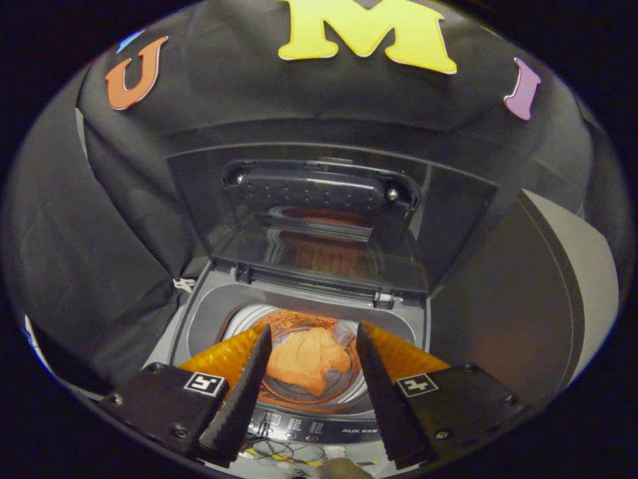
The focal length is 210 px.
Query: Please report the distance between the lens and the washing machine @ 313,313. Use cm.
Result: 31cm.
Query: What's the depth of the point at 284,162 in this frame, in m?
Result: That's 0.19m.
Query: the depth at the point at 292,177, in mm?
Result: About 185mm from the camera.
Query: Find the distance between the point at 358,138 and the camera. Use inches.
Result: Roughly 17in from the viewpoint.
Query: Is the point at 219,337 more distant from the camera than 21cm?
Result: yes
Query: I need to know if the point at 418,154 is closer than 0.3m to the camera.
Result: no
